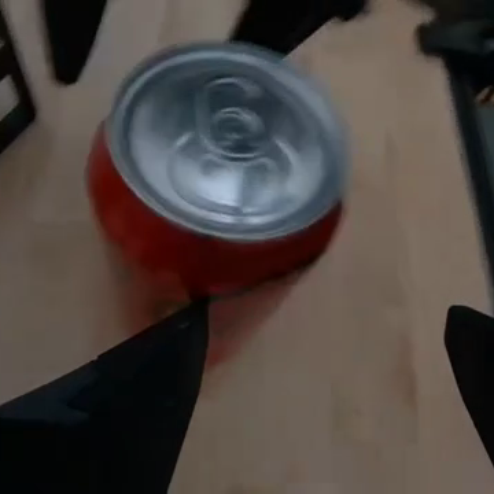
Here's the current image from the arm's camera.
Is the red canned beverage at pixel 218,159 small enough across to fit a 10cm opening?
yes
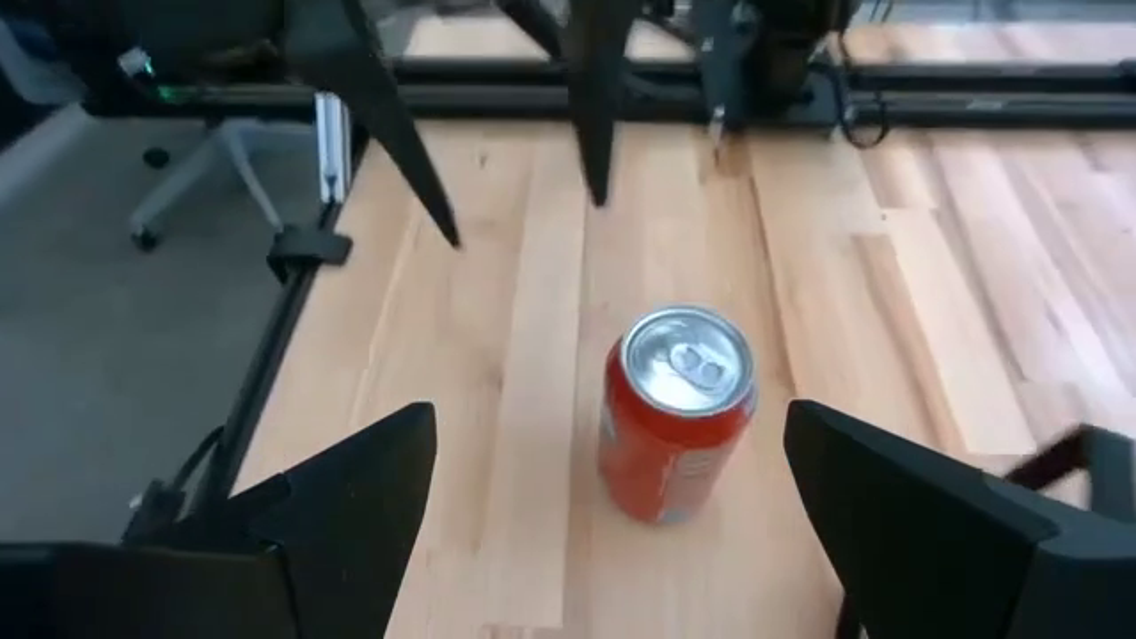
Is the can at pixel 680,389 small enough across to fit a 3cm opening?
no
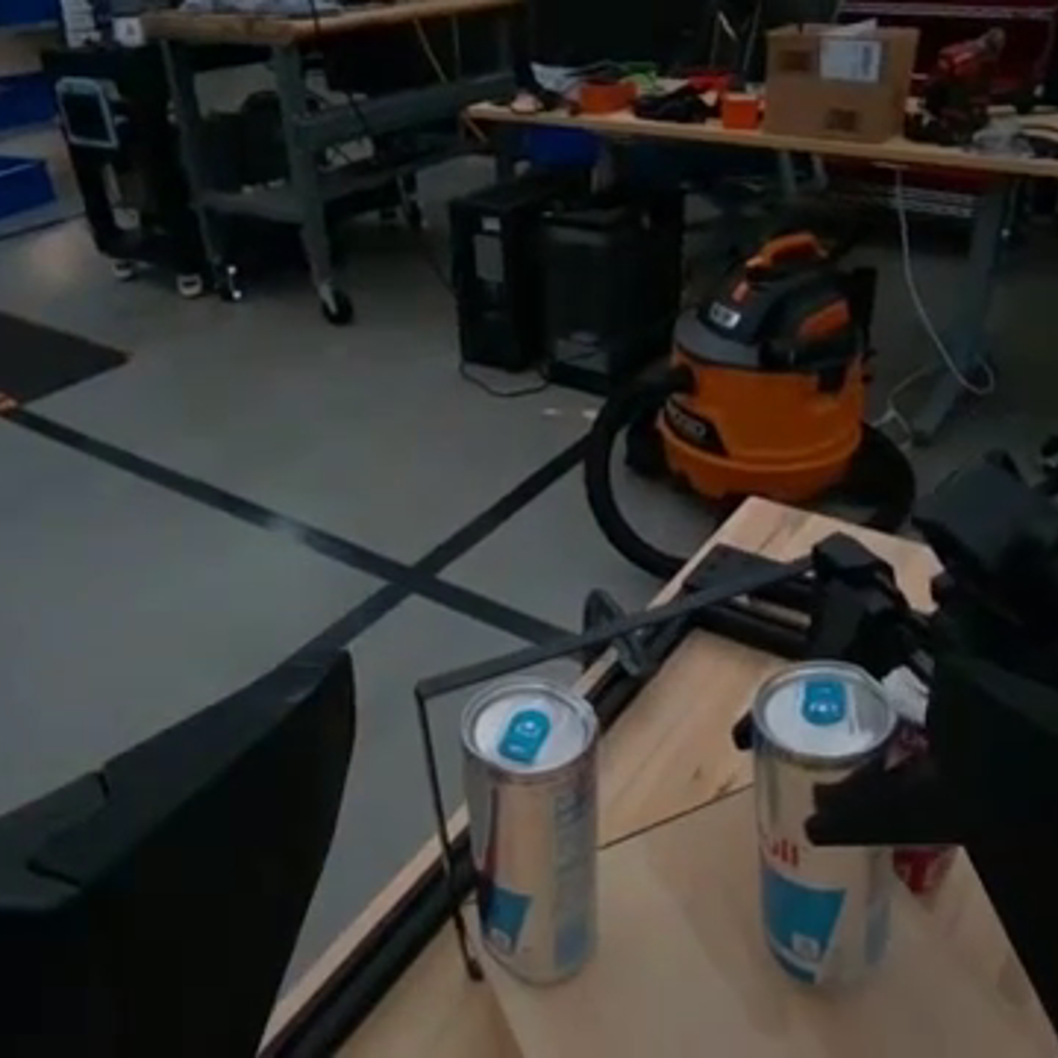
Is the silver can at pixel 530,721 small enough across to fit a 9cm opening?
yes
